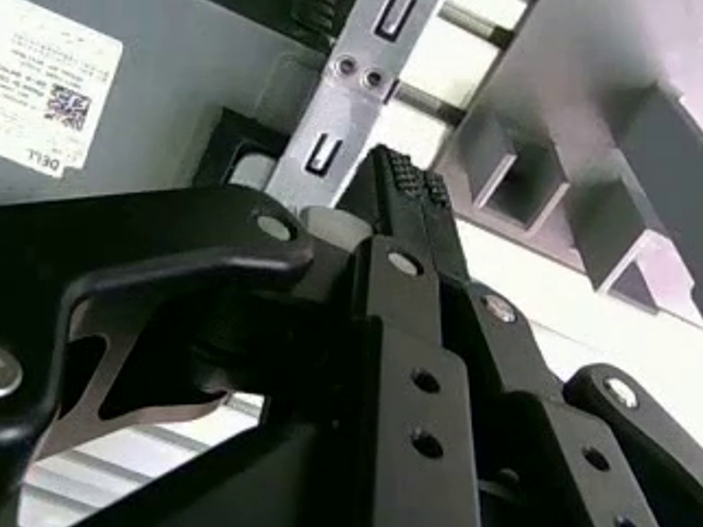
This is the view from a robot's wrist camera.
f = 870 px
Of pixel column 239, row 514 and pixel column 9, row 77, the one nearer the lens is pixel column 239, row 514.
From the viewpoint of this photo, pixel column 686, row 71 is 14.4in away.
Measured from the camera, pixel column 653, row 420 is 4.5in away.
The scene depth at pixel column 36, row 186 is 8.9in.
The distance separating pixel column 9, row 77 and pixel column 686, row 71 is roughly 10.9in.
The depth of pixel column 540, row 375 is 4.5in.
